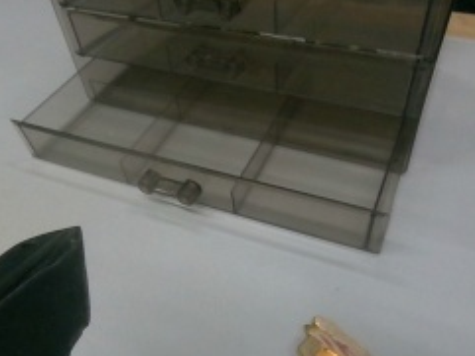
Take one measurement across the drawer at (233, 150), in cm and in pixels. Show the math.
Actual span ≈ 22.5 cm
Opposite edges: (38, 108), (394, 185)
Span in the image = √((394 − 38)² + (185 − 108)²) = 364 px
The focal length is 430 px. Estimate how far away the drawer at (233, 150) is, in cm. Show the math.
Depth = focal length × actual span ÷ span in the image = 430 × 22.5 ÷ 364 = 26.6 cm
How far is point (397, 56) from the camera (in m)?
0.203
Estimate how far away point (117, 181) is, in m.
0.261
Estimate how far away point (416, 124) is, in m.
0.223
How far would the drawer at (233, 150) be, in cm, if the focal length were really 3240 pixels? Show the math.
Depth = focal length × actual span ÷ span in the image = 3240 × 22.5 ÷ 364 = 200.3 cm
